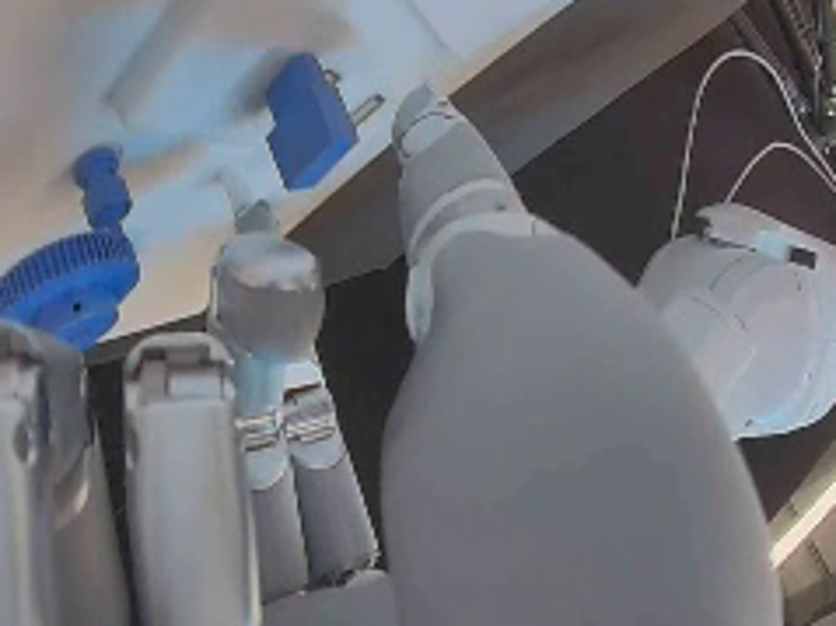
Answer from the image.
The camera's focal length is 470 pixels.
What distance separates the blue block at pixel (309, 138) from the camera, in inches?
Around 4.9 inches.

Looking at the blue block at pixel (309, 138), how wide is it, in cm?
About 2.2 centimetres across.

